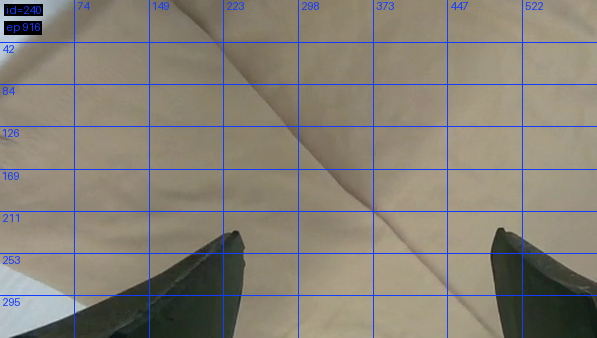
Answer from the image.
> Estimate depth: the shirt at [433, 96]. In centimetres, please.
approximately 28.0 centimeters
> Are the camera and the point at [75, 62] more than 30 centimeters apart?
no
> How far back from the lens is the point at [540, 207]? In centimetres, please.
approximately 33.6 centimeters
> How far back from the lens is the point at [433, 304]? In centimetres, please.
approximately 32.2 centimeters
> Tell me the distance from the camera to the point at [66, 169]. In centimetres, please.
approximately 22.6 centimeters
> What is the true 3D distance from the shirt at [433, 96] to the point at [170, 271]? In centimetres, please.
approximately 20.5 centimeters
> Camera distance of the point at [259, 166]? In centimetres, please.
approximately 25.5 centimeters
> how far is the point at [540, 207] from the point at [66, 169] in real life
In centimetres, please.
approximately 28.6 centimeters
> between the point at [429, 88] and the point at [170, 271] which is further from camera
the point at [429, 88]
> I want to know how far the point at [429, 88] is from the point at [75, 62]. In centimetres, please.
approximately 17.1 centimeters
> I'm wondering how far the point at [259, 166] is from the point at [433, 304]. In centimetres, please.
approximately 15.4 centimeters
